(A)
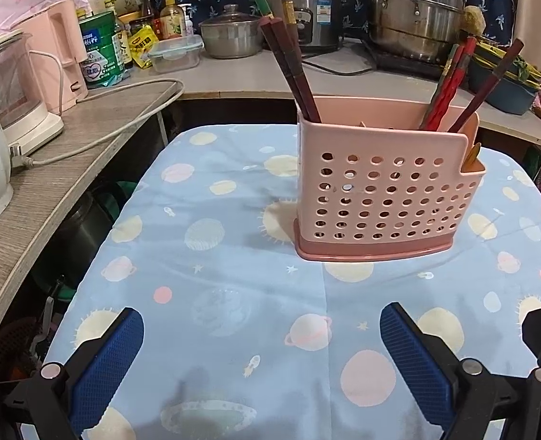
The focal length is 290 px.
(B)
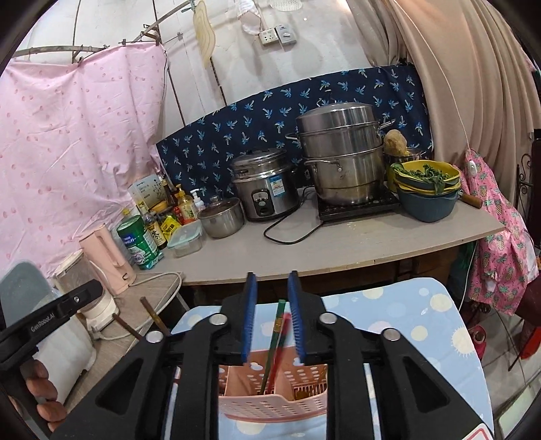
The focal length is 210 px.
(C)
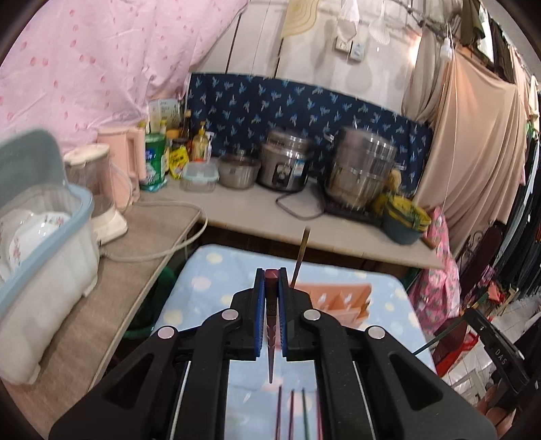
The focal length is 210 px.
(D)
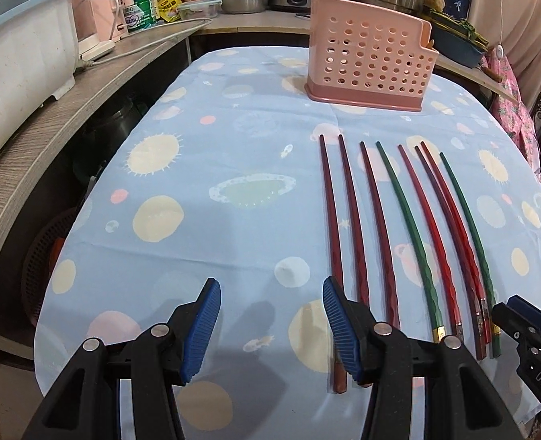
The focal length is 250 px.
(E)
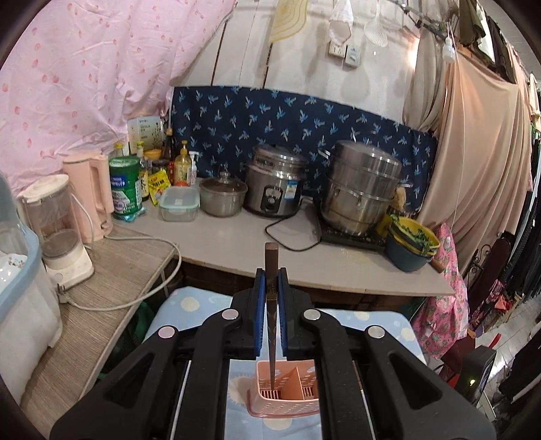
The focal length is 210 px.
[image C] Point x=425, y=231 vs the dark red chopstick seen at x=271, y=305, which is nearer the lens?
dark red chopstick seen at x=271, y=305
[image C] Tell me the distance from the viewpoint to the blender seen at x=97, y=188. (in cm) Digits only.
47.7
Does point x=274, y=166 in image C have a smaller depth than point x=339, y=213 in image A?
no
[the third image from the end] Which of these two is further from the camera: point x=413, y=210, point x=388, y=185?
point x=388, y=185
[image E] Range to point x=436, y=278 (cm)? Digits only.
65.1
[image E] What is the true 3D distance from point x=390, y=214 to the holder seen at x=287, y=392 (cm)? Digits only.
78.7
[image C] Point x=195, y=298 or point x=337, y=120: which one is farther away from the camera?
point x=337, y=120
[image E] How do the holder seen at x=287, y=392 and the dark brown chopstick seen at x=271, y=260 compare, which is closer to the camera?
dark brown chopstick
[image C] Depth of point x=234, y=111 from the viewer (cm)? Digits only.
103.1
